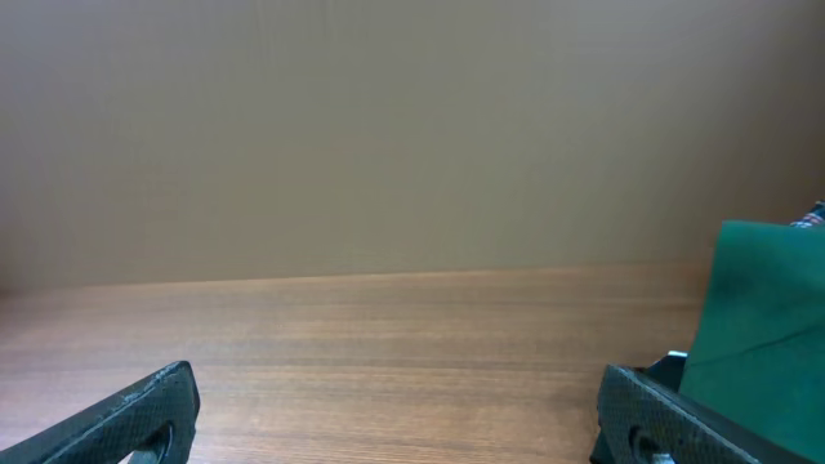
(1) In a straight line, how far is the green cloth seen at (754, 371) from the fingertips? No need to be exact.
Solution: Around 8 inches
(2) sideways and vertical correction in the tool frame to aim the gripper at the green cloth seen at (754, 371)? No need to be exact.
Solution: Right 7 inches, down 3 inches
